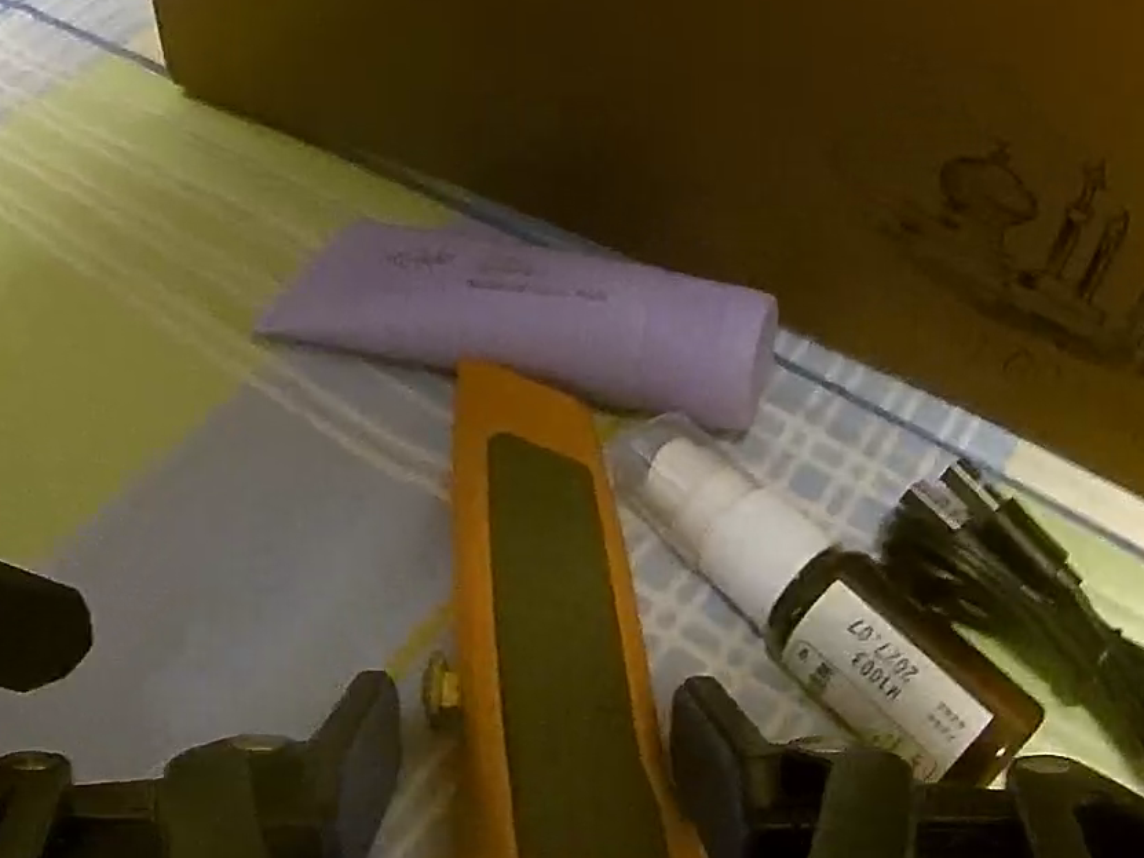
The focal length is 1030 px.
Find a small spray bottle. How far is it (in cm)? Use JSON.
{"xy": [894, 671], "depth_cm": 15.8}
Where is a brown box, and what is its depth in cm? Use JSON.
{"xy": [1092, 99], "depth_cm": 14.9}
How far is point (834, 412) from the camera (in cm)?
21.7
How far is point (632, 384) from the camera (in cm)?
19.9
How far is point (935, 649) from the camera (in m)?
0.16
